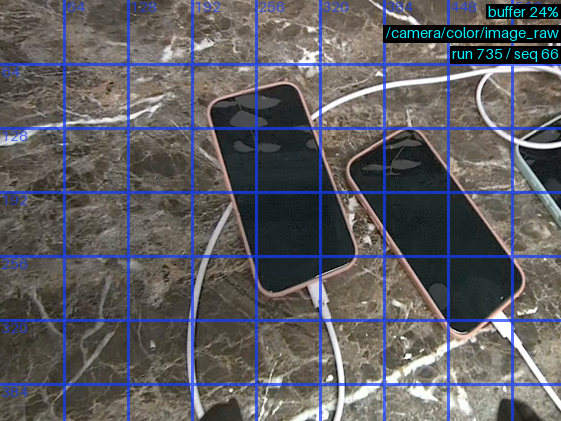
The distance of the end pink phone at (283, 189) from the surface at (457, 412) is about 7 in.
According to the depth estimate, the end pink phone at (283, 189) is 11 in from the camera.
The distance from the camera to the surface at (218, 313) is 10 in.
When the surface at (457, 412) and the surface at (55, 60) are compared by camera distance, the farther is the surface at (55, 60).
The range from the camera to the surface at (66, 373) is 10 in.
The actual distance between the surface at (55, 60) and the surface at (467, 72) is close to 13 in.
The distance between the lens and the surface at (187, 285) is 11 in.
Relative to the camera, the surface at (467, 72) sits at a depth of 12 in.
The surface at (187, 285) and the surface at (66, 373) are 3 in apart.
